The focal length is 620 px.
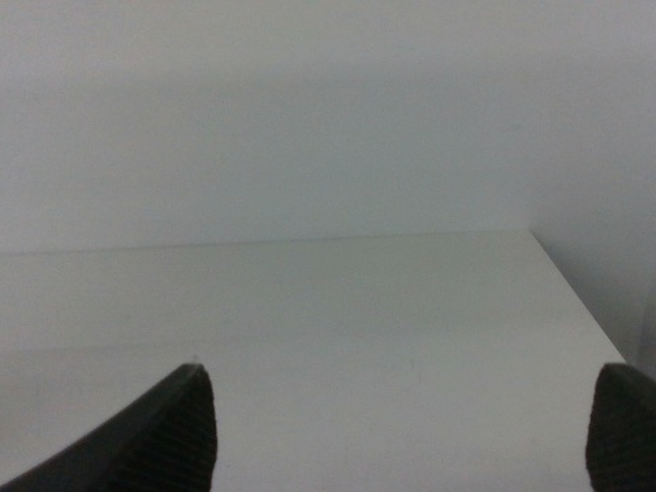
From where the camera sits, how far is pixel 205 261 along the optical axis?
597 mm

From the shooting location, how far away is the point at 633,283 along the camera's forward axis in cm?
70.5

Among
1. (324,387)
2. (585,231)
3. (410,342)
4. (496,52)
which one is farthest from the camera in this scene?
(585,231)

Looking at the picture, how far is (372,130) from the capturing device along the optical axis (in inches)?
24.35

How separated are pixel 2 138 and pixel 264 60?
25.9cm

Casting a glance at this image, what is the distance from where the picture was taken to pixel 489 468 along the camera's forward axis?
1.169 feet

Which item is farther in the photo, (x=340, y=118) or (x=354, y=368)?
(x=340, y=118)

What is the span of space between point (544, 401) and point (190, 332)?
27.3 cm

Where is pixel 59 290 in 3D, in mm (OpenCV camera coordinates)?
(-233, 39, 559)

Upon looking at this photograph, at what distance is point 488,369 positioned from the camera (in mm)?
441

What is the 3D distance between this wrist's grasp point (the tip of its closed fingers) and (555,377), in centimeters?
35.1

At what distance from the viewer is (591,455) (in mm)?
117

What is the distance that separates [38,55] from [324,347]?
370 millimetres

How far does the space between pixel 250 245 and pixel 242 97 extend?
144 mm

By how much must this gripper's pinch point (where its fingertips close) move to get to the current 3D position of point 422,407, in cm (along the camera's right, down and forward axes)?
(4.8, 7.6, 28.9)

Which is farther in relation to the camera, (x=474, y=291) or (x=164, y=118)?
(x=164, y=118)

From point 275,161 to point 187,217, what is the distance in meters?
0.111

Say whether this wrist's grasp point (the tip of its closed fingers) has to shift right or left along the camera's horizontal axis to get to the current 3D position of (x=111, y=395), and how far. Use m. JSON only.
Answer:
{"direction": "left", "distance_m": 0.162}

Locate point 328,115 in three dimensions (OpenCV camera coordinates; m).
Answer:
(0.001, -0.129, 0.612)

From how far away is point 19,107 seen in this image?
59.6 cm

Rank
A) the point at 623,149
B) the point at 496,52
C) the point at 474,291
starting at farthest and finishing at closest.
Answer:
the point at 623,149 → the point at 496,52 → the point at 474,291

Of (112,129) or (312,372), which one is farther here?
(112,129)

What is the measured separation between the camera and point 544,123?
0.618m

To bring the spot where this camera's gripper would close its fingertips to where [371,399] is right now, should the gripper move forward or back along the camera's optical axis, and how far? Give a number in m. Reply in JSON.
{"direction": "forward", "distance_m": 0.299}

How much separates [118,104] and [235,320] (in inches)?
9.59

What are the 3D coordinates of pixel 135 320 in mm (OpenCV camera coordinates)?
(-156, 61, 519)

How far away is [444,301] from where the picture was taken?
0.531 meters
